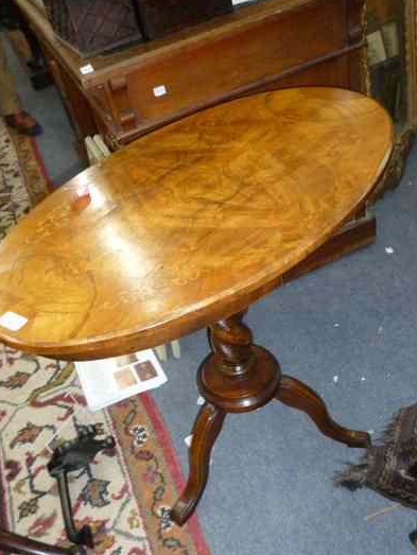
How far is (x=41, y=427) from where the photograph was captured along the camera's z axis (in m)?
1.92

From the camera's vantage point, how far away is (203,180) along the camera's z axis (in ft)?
3.88

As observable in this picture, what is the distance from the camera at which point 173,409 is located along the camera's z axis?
6.16 feet

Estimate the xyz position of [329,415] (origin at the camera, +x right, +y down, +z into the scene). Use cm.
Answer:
(36, 41, 158)

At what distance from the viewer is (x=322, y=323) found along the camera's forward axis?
203 centimetres

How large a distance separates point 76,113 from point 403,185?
1.62 m

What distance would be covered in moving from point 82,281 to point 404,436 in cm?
110

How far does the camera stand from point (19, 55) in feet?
16.5

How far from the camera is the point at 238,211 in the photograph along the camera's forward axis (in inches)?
42.1

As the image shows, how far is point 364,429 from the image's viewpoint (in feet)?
5.52

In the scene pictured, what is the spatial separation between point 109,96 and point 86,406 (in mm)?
1085

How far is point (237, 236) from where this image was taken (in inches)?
39.9

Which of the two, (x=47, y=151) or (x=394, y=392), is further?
(x=47, y=151)

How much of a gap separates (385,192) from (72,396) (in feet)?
5.41

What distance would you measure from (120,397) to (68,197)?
890mm

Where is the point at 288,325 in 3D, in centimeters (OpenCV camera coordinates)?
(30, 18, 206)

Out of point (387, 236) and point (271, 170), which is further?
point (387, 236)

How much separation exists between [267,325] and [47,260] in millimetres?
1160

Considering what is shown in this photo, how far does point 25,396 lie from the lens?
2.04m

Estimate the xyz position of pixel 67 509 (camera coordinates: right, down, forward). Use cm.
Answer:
(-42, 69, 158)

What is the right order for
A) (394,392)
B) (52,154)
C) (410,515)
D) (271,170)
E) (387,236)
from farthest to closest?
1. (52,154)
2. (387,236)
3. (394,392)
4. (410,515)
5. (271,170)

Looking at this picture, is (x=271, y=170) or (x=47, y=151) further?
(x=47, y=151)

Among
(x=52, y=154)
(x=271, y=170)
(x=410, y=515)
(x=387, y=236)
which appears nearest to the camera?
(x=271, y=170)
